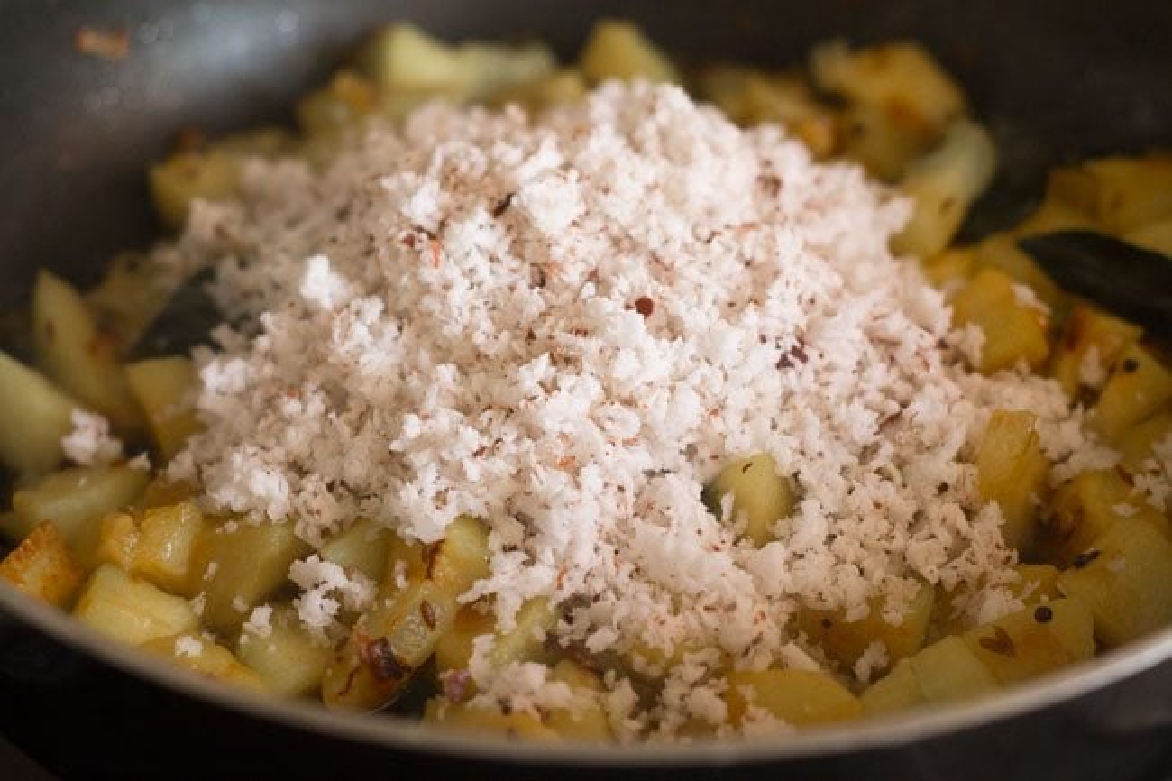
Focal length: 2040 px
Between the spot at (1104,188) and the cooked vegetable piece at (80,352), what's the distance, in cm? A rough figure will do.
Close to 16 cm.
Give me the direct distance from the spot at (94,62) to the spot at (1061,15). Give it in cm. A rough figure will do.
Just about 16 cm.
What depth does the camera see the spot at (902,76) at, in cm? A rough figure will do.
Looks like 34 cm.
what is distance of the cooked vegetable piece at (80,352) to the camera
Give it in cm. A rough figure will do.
Somewhere near 30 cm.
